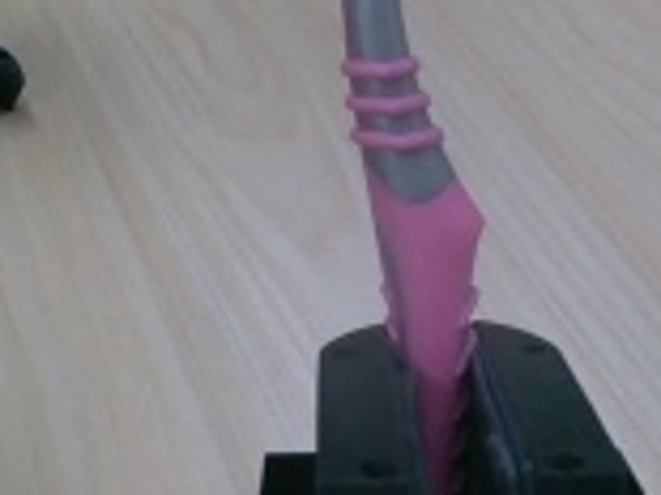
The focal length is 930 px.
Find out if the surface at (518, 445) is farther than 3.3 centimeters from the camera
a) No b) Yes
b)
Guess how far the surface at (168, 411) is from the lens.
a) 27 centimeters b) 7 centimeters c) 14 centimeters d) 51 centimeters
a)
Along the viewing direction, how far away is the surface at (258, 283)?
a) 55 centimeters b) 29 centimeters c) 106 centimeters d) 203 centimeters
b)
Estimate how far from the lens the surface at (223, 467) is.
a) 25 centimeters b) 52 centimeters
a)
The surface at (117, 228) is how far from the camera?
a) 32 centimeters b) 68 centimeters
a)
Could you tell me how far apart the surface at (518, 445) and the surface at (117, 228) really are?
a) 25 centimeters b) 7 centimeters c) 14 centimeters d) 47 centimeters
a)
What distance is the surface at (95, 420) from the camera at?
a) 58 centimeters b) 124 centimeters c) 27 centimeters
c)
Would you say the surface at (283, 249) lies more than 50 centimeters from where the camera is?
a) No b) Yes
a)
